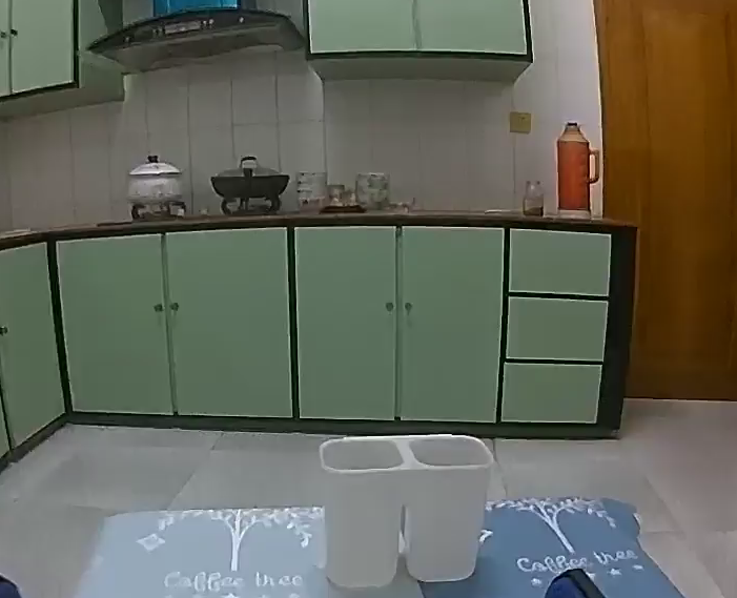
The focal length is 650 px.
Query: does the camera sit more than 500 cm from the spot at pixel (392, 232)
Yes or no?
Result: No
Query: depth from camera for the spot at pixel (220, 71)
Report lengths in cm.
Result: About 265.6 cm
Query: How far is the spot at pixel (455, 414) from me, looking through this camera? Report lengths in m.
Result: About 2.277 m
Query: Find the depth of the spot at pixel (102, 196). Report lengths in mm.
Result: About 2762 mm
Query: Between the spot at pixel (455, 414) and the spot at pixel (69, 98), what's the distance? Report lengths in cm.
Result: About 207.4 cm
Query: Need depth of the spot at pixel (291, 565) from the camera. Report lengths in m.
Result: About 0.581 m
